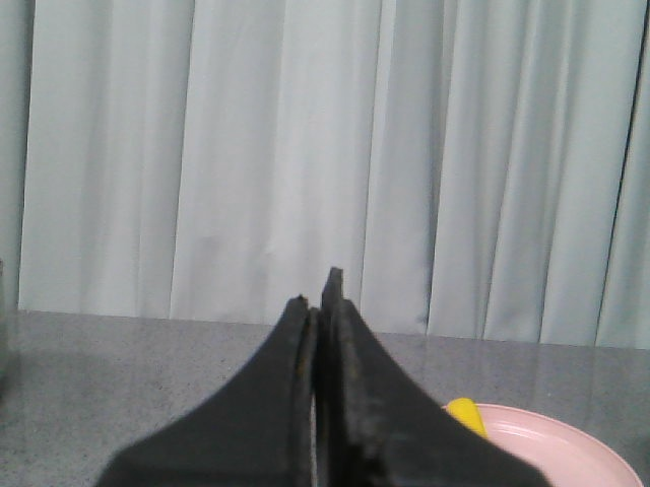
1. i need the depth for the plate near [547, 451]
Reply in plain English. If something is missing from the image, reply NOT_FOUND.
I'd say 0.489 m.
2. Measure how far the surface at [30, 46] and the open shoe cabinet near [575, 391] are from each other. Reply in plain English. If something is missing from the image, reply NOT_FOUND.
NOT_FOUND
